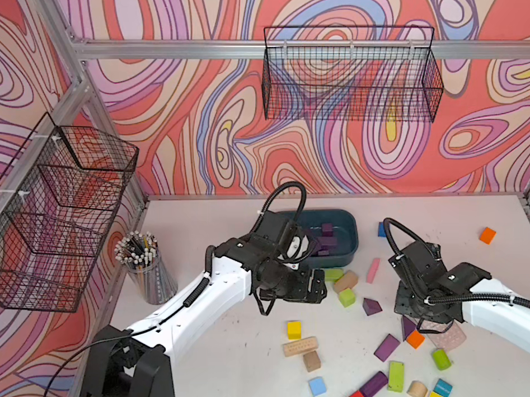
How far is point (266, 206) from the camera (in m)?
0.698
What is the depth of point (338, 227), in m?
1.125
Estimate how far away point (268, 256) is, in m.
0.625
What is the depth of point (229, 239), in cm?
63.6
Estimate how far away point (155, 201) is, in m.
1.245
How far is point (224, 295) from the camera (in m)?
0.545
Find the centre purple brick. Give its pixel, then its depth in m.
(389, 344), 0.926 m
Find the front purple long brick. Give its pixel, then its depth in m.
(379, 379), 0.861 m
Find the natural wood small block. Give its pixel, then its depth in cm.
(312, 361), 88.4 cm
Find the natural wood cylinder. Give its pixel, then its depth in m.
(417, 389), 0.861 m
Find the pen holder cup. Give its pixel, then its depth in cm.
(139, 254), 86.8 cm
